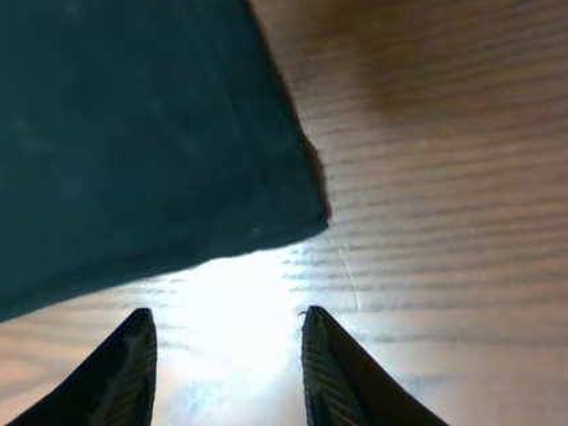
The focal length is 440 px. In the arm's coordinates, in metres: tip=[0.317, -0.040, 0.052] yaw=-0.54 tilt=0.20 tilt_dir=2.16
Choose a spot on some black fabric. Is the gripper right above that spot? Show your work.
Black fabric: pixel (54, 153)
Spot straight below the gripper: (262, 217)
Error right in the image ~ -0.080 m
Error up in the image ~ 0.020 m
Image right, in the arm's axes = (cos(yaw), sin(yaw)) = (cos(-0.54), sin(-0.54)) = (0.858, -0.514)
Image up, in the arm's axes = (-sin(yaw), cos(yaw)) = (0.514, 0.858)
Move = error right * image right + error up * image up = -0.080 * (0.858, -0.514) + 0.020 * (0.514, 0.858) = (-0.058, 0.058) m
New position = tip + move = (0.317, -0.040) + (-0.058, 0.058) = (0.259, 0.018) m
Length of the move = sqrt((-0.058)**2 + 0.058**2) = 0.082 m
Lined up (within 0.02 m)? 0.082 >= 0.02, so no
